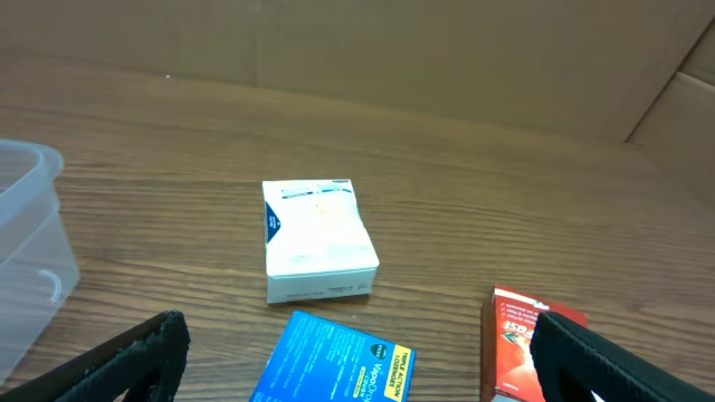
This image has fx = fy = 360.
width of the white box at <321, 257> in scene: 8 centimeters
